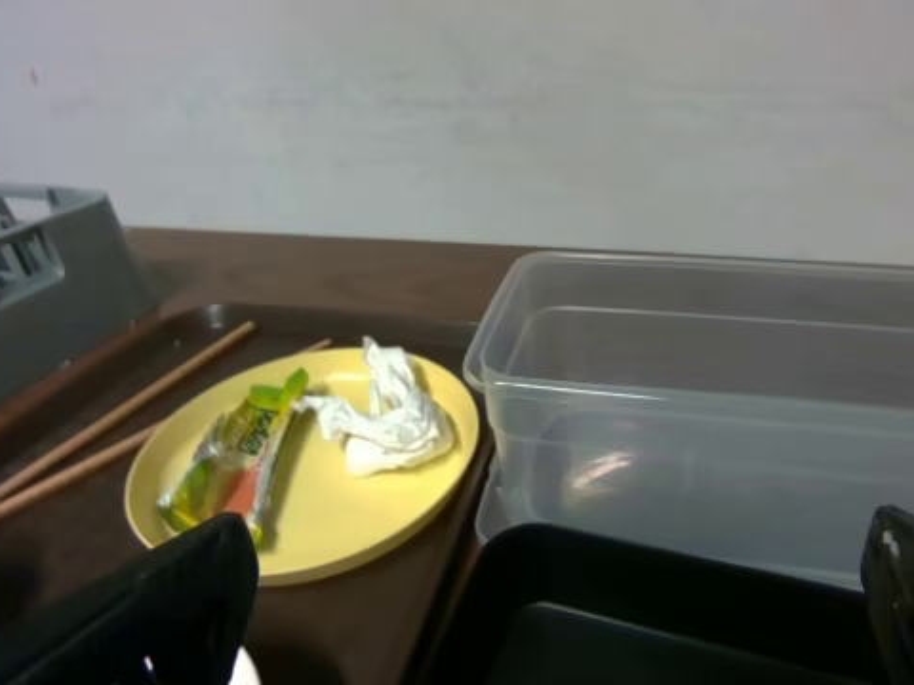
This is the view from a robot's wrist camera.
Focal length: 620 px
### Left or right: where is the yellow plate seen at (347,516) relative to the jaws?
left

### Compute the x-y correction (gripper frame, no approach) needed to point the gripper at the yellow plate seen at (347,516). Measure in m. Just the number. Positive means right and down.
[-0.105, 0.145]

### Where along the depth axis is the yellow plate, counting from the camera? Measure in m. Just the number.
0.320

